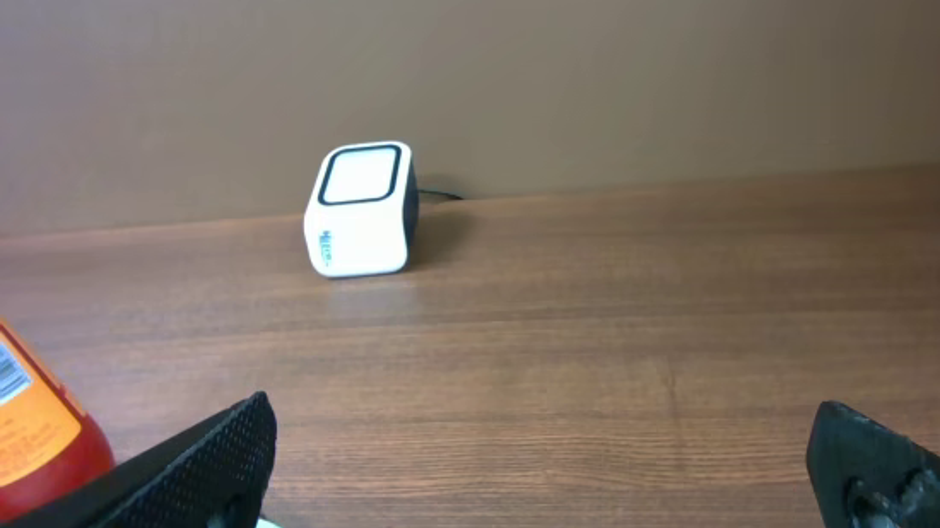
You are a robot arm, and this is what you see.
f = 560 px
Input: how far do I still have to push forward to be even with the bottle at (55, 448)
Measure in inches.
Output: 5.0
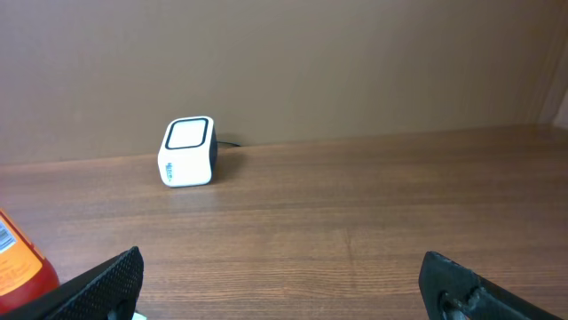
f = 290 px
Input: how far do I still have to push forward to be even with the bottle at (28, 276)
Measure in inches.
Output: 5.0
